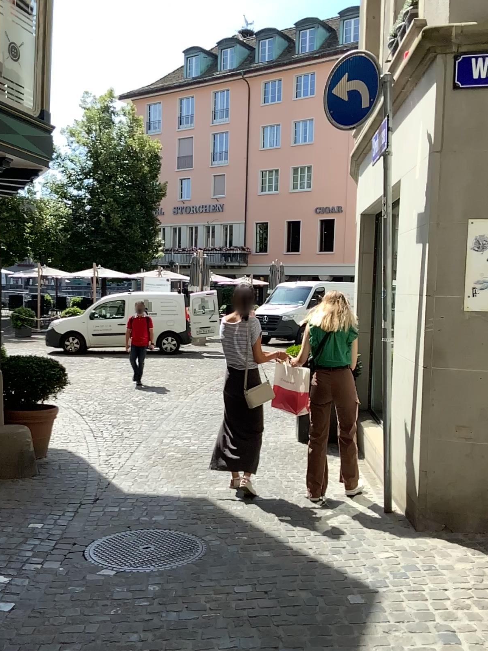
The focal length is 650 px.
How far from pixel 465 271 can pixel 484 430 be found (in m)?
1.01

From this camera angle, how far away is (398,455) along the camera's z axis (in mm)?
4515

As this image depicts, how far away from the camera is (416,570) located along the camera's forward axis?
3456 mm

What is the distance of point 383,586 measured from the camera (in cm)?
326

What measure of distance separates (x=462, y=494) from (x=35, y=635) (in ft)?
8.83

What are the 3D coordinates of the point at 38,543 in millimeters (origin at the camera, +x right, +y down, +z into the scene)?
(-1241, 1314, 3903)

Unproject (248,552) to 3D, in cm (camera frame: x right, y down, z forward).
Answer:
(3, 133, 379)

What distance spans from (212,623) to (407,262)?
2.55 meters

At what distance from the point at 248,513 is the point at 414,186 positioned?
2520 millimetres

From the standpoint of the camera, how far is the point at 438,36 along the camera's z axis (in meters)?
4.14

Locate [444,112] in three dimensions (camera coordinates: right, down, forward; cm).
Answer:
(125, -133, 407)

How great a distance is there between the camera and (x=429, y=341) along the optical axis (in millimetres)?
4185

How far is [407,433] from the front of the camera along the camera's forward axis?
4351 millimetres

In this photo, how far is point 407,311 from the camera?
14.1 ft

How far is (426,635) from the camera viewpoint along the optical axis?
2760 mm

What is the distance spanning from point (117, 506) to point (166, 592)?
1.57 m

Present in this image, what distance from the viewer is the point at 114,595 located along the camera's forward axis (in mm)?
3216
